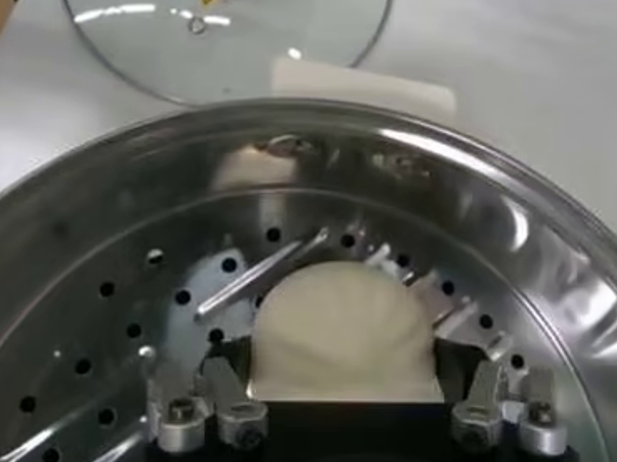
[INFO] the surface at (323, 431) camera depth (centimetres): 15
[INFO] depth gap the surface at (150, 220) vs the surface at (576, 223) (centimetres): 5
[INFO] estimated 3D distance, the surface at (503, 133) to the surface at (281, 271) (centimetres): 29
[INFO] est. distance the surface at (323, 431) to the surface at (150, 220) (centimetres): 13
